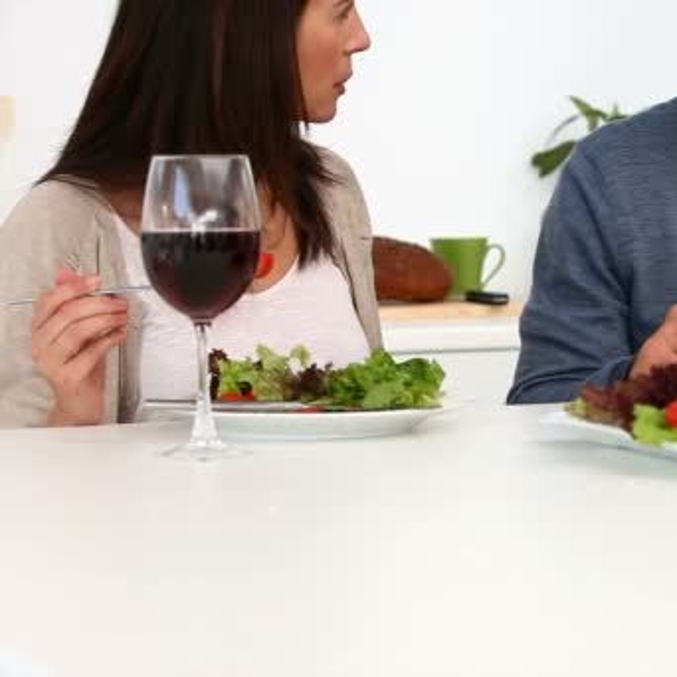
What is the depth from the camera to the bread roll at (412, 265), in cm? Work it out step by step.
Edges: (373, 272), (451, 272)
Real span parallel to the image plane: about 11.5 cm
Apparent span = 451 - 373 = 78 px
Focal length: about 2670 px
Depth = focal length * real span / apparent span = 2670 * 11.5 / 78 = 393.7 cm
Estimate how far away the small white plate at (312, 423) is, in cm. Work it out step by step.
Edges: (140, 416), (427, 421)
Real span parallel to the image plane: about 21.6 cm
Apparent span = sqrt((427 - 140)^2 + (421 - 416)^2) = 287 px
Depth = focal length * real span / apparent span = 2670 * 21.6 / 287 = 200.9 cm
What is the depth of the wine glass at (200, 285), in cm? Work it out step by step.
Edges: (200, 154), (200, 458)
Real span parallel to the image plane: about 21.7 cm
Apparent span = 458 - 154 = 304 px
Depth = focal length * real span / apparent span = 2670 * 21.7 / 304 = 190.6 cm
